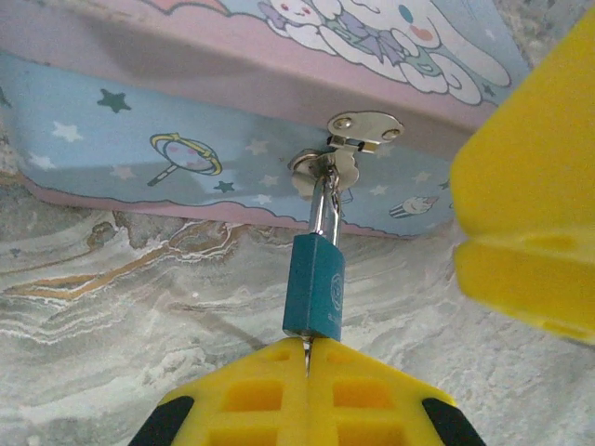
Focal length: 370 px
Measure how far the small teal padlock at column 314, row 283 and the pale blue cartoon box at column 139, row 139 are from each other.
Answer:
6 cm
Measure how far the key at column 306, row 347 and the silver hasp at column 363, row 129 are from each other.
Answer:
6 cm
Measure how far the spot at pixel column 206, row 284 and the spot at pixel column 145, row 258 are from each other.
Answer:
2 cm
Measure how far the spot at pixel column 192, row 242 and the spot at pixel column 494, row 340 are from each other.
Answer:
15 cm
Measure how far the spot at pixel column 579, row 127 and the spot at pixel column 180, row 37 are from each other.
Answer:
6 cm
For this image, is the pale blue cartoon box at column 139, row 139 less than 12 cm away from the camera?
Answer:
Yes
